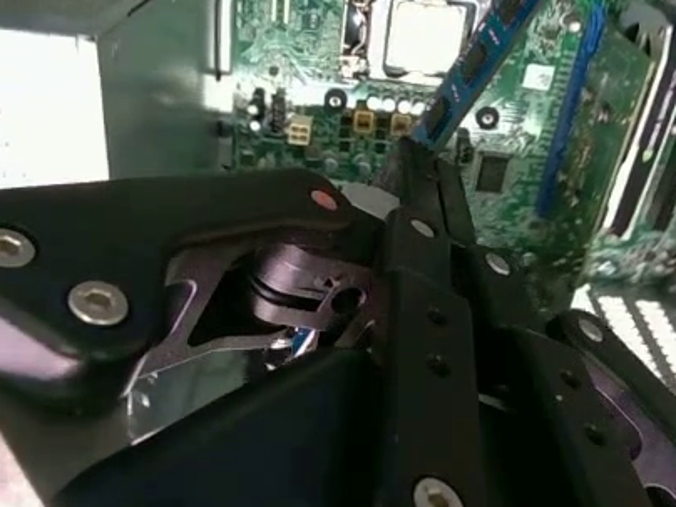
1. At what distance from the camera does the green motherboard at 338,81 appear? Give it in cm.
31.3cm
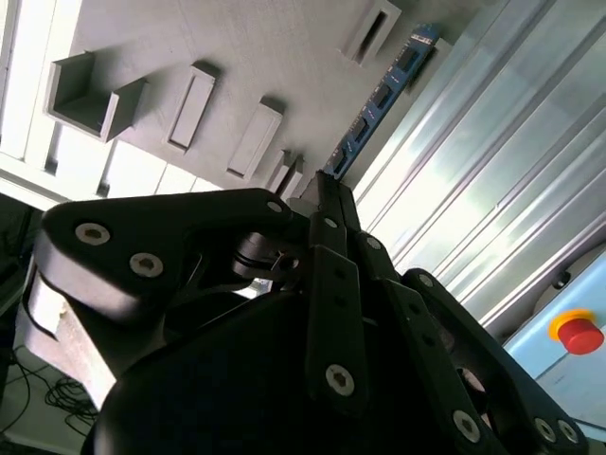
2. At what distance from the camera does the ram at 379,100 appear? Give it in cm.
16.1cm
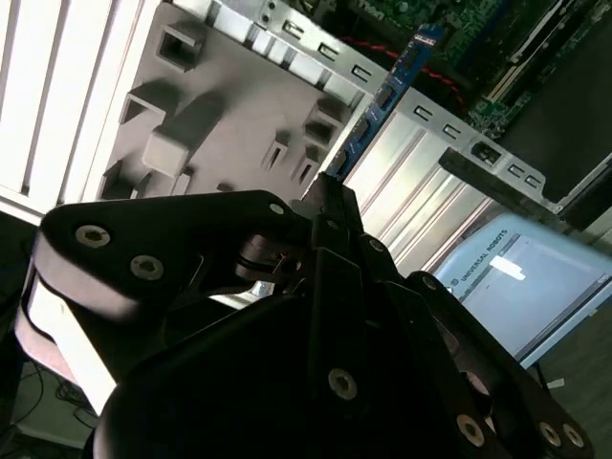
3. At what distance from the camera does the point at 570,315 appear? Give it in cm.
51.6cm
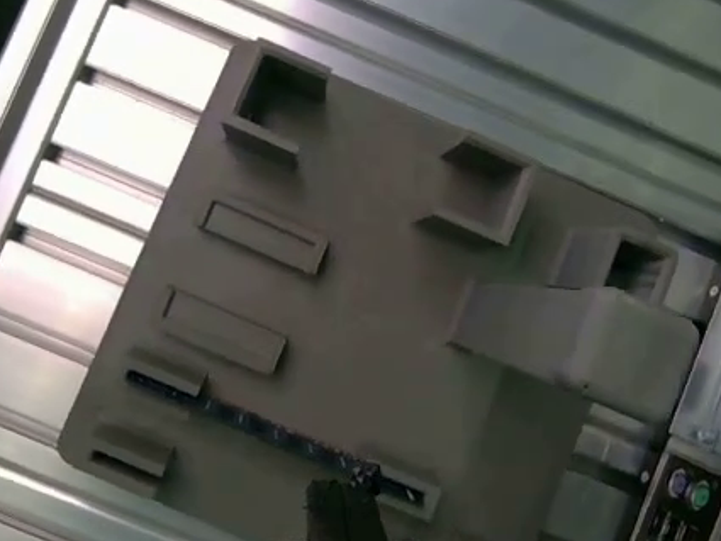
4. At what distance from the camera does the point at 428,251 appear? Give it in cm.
30.8cm
